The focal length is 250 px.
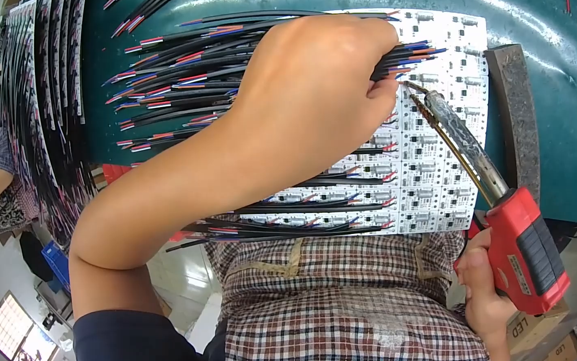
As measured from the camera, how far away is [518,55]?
113 millimetres

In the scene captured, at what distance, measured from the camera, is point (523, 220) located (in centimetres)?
9.2

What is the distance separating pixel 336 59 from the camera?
0.098 meters

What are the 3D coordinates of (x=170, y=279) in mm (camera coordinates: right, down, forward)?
(-1001, 801, 1799)

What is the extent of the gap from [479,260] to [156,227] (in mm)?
224

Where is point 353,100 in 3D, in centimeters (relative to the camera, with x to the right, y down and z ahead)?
(2.9, -3.7, 10.8)

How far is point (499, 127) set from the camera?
15.8 cm

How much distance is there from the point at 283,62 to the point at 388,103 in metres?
0.072

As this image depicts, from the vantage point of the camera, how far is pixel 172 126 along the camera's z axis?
0.232 meters

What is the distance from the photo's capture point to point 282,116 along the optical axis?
11.3 cm

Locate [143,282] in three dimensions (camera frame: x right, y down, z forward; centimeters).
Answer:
(-14.1, 9.4, 19.6)

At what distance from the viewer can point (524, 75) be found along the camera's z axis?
11.8 centimetres

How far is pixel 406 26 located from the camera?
0.148 metres

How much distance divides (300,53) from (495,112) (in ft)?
0.581

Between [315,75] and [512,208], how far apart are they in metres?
0.128

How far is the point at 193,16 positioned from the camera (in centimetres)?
18.0
